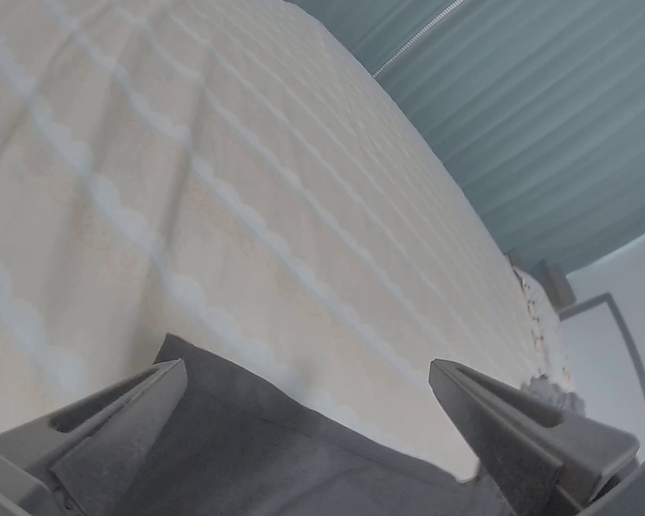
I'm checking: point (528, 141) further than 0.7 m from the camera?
Yes
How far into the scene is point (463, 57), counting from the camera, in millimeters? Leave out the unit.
1000
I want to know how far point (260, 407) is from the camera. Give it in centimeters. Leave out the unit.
13.9
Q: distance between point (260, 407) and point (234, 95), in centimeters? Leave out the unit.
29.2
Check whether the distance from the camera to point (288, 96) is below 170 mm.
No
